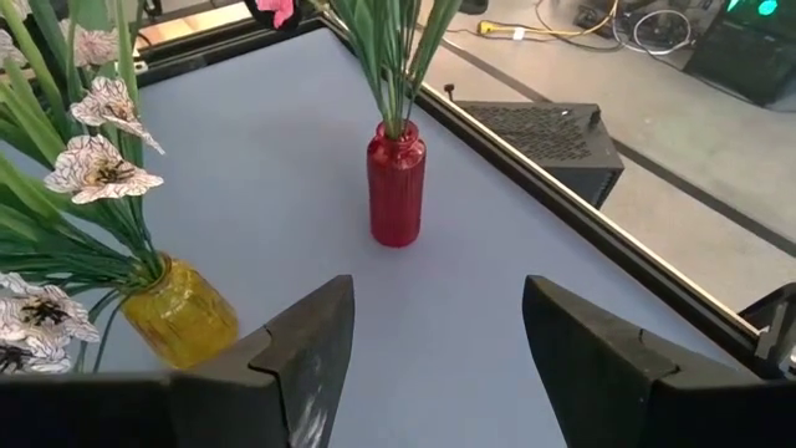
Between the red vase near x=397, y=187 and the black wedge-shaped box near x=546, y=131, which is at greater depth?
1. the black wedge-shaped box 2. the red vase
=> 1.
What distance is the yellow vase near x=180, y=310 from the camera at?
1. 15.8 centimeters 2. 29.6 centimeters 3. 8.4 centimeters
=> 2.
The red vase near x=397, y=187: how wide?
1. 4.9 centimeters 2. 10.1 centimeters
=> 1.
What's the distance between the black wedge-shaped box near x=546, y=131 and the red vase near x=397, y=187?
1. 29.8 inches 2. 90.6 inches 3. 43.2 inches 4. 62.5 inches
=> 1.
